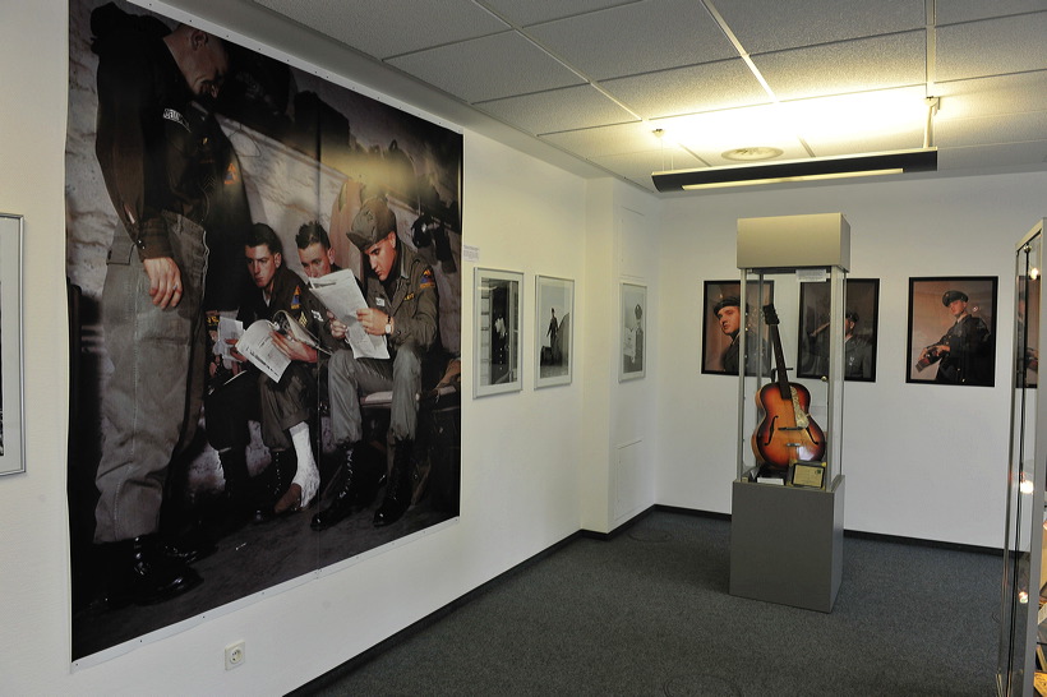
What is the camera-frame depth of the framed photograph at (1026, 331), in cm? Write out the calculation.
Opposite edges: (1029, 275), (1025, 387)
True size across the view: about 39.8 cm
Apparent size = sqrt((1029 - 1025)^2 + (387 - 275)^2) = 112 px
Focal length: about 730 px
Depth = focal length * true size / apparent size = 730 * 39.8 / 112 = 259.4 cm
